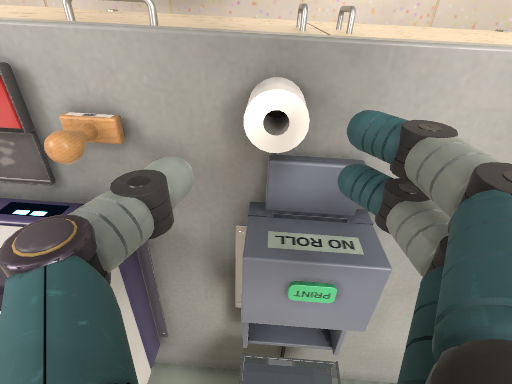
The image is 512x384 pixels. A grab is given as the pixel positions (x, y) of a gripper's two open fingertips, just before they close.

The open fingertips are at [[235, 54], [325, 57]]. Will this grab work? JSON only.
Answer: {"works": false, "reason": "misses"}

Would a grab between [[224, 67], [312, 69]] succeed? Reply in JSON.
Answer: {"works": false, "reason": "slips"}

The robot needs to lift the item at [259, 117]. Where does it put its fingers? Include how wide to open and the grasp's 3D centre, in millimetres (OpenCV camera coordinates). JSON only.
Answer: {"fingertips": [[236, 113], [317, 111]], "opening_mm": 80, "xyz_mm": [20, -79, 285]}

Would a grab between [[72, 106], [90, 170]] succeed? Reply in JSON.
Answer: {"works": true}

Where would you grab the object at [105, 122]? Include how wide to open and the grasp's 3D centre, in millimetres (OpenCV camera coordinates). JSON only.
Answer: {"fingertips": [[65, 106], [89, 169]], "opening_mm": 67, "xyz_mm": [-177, -52, 285]}

